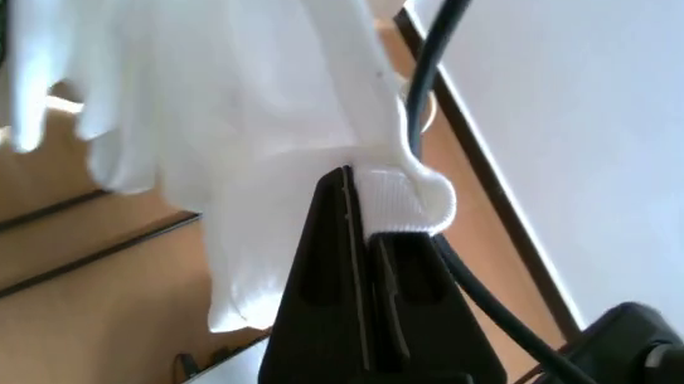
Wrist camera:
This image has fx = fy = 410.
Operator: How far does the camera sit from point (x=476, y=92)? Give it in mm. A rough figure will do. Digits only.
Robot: 1494
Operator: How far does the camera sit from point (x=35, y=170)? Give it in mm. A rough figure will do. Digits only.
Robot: 1092
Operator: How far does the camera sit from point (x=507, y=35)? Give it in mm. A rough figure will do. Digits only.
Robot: 1318
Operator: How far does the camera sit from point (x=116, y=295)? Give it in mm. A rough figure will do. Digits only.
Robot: 1082
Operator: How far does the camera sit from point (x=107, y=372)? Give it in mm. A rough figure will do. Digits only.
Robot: 1022
